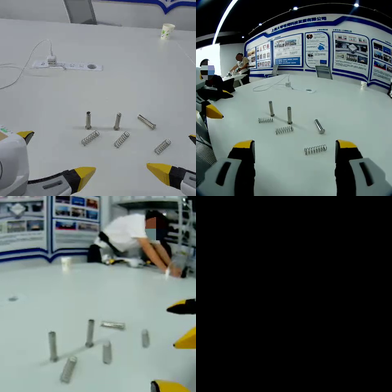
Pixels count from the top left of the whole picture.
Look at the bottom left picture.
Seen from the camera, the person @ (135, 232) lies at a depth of 1.384 m.
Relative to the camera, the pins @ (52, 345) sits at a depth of 0.235 m.
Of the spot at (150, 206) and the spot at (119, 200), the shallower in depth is the spot at (150, 206).
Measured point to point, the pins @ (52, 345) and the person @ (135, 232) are 1.408 m apart.
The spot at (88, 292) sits 0.611 m from the camera.
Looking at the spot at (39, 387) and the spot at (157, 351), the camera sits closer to the spot at (39, 387).
